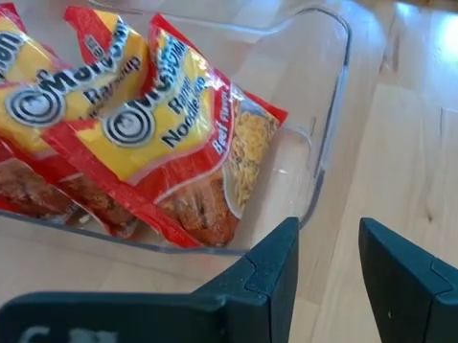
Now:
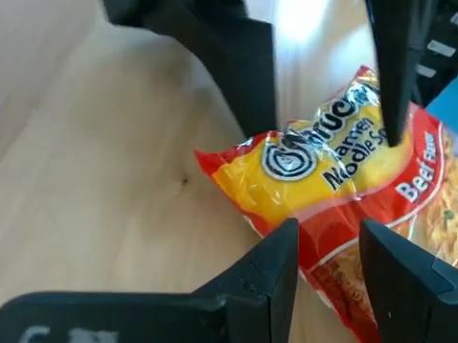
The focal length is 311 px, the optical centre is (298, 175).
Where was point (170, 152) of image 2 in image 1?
[418, 200]
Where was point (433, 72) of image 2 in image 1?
out of view
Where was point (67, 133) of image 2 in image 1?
[367, 187]
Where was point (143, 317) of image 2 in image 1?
on the gripper
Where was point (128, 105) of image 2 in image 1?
[393, 170]
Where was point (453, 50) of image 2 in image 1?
out of view
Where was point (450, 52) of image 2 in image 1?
out of view
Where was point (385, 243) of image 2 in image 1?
on the gripper
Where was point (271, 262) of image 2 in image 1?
on the gripper
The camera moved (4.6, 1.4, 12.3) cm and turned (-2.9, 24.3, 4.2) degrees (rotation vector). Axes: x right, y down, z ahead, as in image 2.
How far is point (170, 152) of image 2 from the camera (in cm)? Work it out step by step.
Same point in image 1: (418, 200)
Lens distortion: small
Corrected for the turn = (418, 200) rotated by (2.9, -24.3, -4.2) degrees = (281, 179)
Parallax in x = 281 - 170 = 111 px
Pixels from centre = 281 - 298 = -17 px
Depth = (focal length · move right - pixels from centre · move ahead) / parallax = (311 · 4.6 - (-17) · 12.3) / 111 = (1430.6 - (-209.1)) / 111 = 1639.7 / 111 = 14.8 cm
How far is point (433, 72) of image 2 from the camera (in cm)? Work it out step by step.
Same point in image 1: out of view, so can't triangulate
Depth ≈ 49.1 cm
